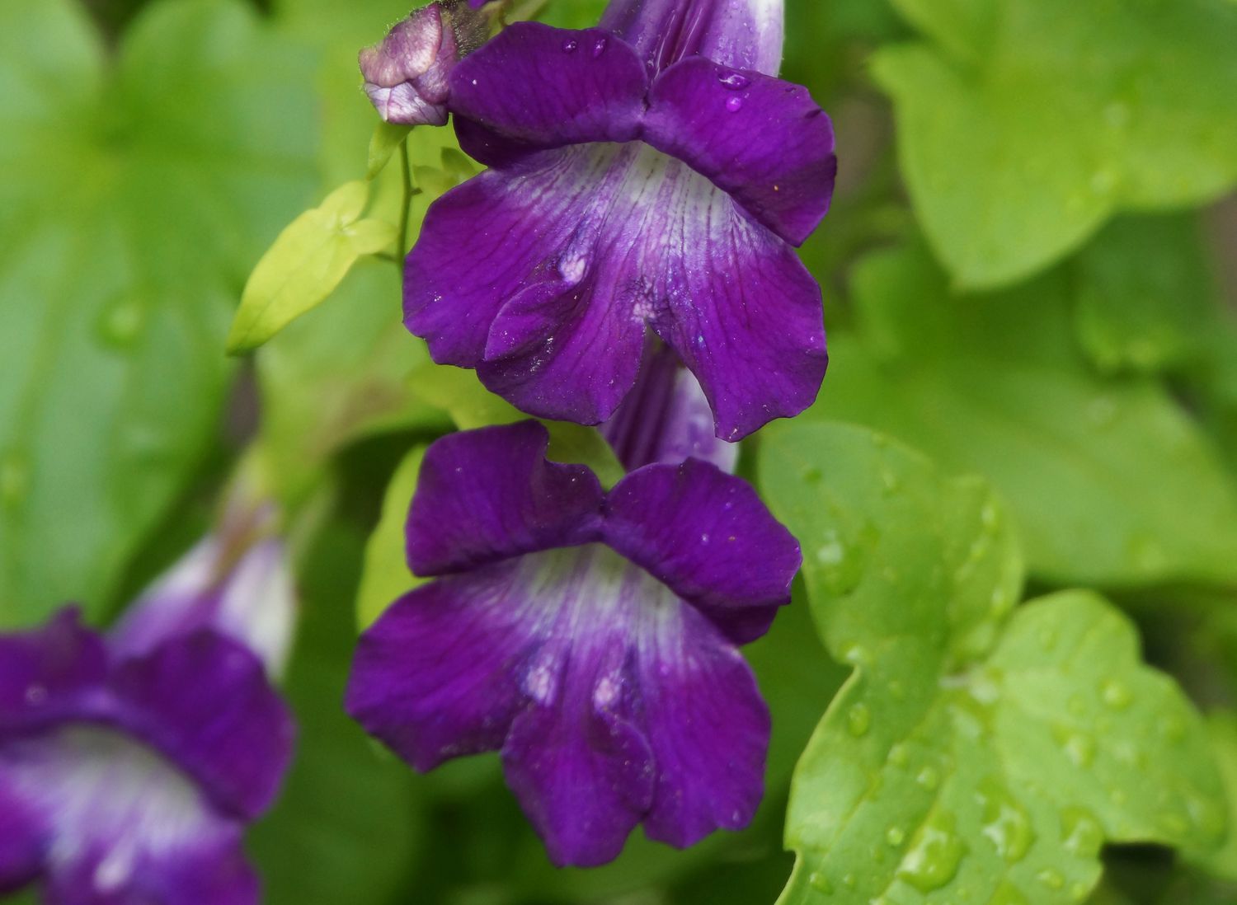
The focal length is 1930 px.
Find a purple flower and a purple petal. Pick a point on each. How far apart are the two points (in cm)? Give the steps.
Purple flower: at (580, 640), depth ≈ 15.0 cm
Purple petal: at (613, 277), depth ≈ 14.0 cm
Offset in the image plane ≈ 2.8 cm
Depth offset = 15.0 − 14.0 = 1.0 cm
Total distance = √(offset in the image plane² + depth offset²) = √(2.8² + 1.0²) = 3.0 cm
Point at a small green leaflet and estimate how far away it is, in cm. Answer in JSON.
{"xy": [390, 546], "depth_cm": 16.2}
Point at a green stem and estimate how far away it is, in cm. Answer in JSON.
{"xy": [406, 203], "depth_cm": 14.7}
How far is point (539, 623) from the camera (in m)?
0.151
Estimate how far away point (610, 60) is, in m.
0.133
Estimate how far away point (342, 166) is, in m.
0.186
